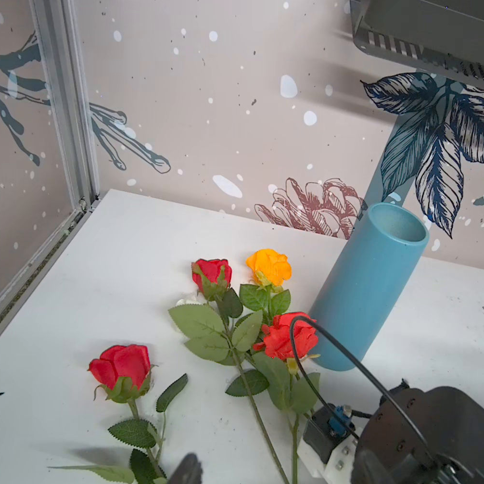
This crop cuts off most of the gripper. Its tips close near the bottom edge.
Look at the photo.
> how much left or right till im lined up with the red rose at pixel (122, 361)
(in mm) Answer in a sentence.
Lining my fingers up with the red rose at pixel (122, 361) takes a sideways move of 164 mm left.
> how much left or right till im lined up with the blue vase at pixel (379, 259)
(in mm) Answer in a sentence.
Lining my fingers up with the blue vase at pixel (379, 259) takes a sideways move of 113 mm right.
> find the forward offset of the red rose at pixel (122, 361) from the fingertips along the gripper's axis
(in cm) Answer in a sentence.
The approach-axis offset between the TCP and the red rose at pixel (122, 361) is 22.0 cm.
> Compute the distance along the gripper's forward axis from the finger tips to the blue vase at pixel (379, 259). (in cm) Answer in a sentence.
Along the gripper's pointing direction, the blue vase at pixel (379, 259) lies ahead of the fingertips by 25.4 cm.
